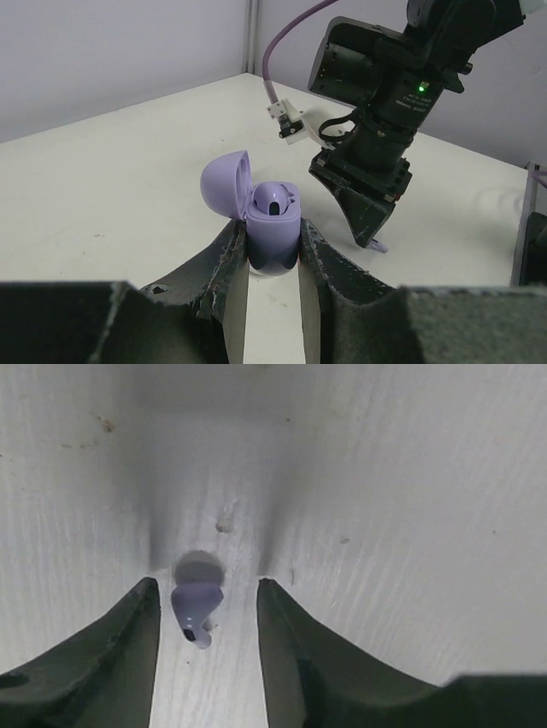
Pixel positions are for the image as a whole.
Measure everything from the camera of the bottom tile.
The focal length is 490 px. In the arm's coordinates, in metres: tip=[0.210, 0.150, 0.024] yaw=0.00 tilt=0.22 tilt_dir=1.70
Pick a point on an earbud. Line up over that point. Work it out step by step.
Earbud: pixel (197, 599)
Going straight down, the gripper lands at: (209, 569)
Error right in the picture ≈ -0.004 m
Error up in the picture ≈ -0.007 m
Picture right, in the arm's axes = (cos(yaw), sin(yaw)) = (cos(0.00), sin(0.00)) = (1.000, 0.000)
Picture up, in the arm's axes = (-sin(yaw), cos(yaw)) = (0.000, 1.000)
Move = error right · picture right + error up · picture up = -0.004 · (1.000, 0.000) + (-0.007) · (0.000, 1.000) = (-0.004, -0.007) m
Target = tip + move = (0.210, 0.150) + (-0.004, -0.007) = (0.206, 0.143) m
Length of the move = √((-0.004)² + (-0.007)²) = 0.008 m
Lined up before the move (within 0.02 m)? 0.008 < 0.02, so yes
